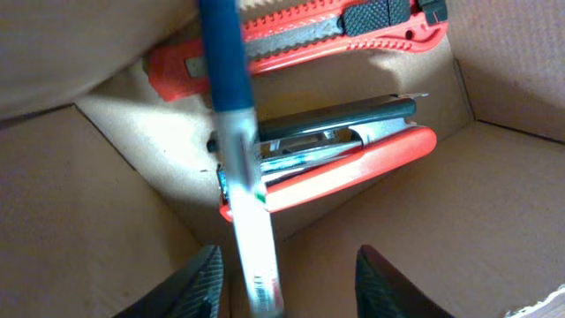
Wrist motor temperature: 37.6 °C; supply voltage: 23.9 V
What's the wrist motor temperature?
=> 37.6 °C
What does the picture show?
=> It looks into a cardboard box holding a red utility knife and a red, black and silver tool, with a blurry blue and white object in front and black gripper tips at the bottom.
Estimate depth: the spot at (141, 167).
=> 14.9 centimeters
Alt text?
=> Red-handled tools in a cardboard box, with a blurry blue and white stick-like object in front.
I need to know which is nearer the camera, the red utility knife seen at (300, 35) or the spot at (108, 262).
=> the spot at (108, 262)
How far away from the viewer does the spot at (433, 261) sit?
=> 12.0 centimeters
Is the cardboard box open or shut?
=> The cardboard box is open.
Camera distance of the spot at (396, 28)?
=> 14.3 centimeters
